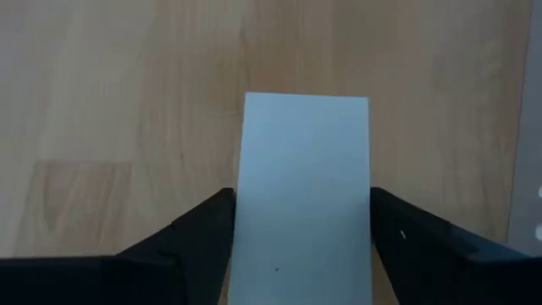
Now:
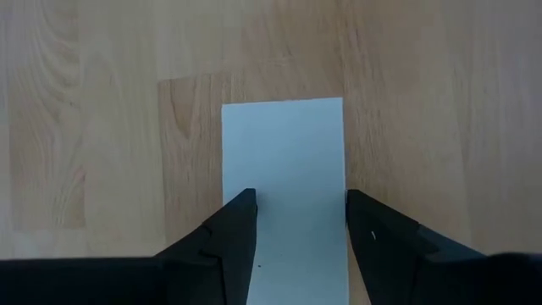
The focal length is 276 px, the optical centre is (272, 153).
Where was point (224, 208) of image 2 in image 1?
on the gripper
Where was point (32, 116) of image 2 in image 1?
out of view
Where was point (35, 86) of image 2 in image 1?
out of view
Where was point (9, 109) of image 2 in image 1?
out of view
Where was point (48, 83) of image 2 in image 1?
out of view
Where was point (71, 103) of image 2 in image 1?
out of view
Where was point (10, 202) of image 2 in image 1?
out of view
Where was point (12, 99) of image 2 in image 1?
out of view
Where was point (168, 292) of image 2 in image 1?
on the gripper
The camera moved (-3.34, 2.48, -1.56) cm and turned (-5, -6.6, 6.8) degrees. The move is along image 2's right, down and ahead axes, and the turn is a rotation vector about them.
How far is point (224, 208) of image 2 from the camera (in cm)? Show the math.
Same point in image 1: it moves with the camera, so can't triangulate
Estimated depth: about 8.4 cm
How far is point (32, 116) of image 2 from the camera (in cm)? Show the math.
Same point in image 1: out of view, so can't triangulate
Estimated depth: about 15.1 cm
